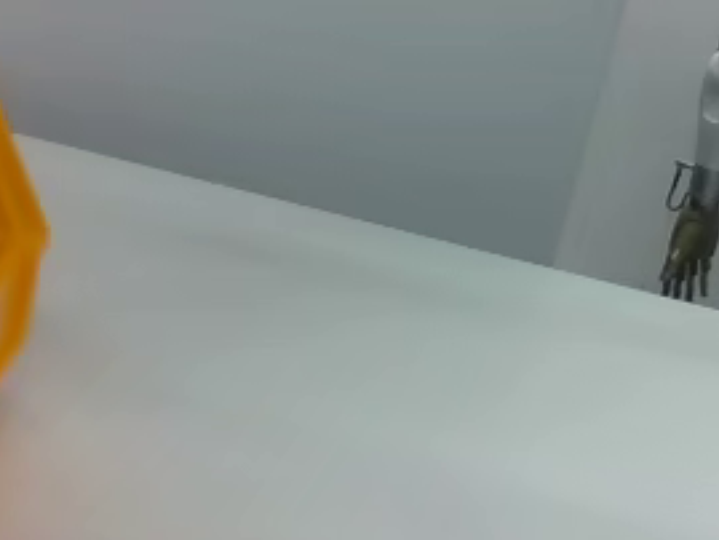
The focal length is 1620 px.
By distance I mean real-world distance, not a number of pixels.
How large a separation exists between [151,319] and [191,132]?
10.77 inches

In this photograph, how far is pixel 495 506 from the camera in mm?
547

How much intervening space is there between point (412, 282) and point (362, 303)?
49 mm

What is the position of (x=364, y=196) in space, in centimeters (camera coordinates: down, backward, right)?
(-4.1, -91.2, 0.3)

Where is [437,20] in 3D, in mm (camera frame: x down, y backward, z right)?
(-135, -884, 42)

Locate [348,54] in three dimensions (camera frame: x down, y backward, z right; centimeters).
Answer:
(-11.7, -88.8, -0.6)

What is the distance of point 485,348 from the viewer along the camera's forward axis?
689mm

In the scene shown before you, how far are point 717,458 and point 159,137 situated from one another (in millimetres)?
395

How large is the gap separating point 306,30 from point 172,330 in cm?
29.4

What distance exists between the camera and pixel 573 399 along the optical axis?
25.84 inches

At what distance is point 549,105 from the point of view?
901mm

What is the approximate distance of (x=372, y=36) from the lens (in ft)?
2.903

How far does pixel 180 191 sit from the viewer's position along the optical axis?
81.1 centimetres

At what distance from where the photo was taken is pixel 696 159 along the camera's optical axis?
256.0cm

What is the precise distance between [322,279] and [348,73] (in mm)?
194

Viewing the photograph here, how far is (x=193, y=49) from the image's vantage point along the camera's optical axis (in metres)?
0.886

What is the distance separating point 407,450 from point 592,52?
0.385 meters

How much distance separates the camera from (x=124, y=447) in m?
0.531
